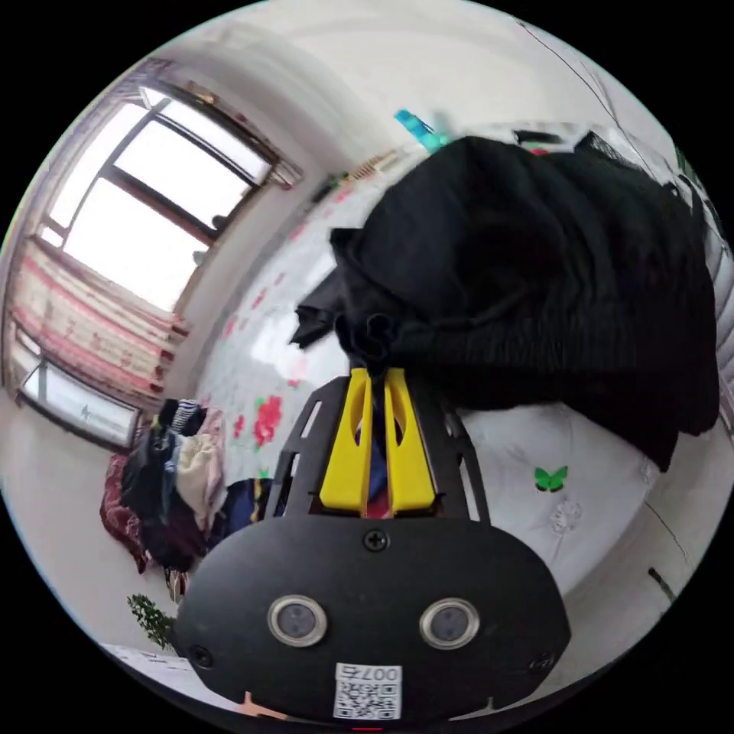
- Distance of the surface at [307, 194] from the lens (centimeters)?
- 168.7 centimeters
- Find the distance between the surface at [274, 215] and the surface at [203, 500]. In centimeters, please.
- 229.6 centimeters
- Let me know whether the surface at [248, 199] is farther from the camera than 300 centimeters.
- Nope
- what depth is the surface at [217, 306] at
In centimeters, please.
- 172.6 centimeters
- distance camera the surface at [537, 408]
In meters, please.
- 0.260 meters
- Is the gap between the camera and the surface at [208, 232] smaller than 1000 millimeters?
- Nope
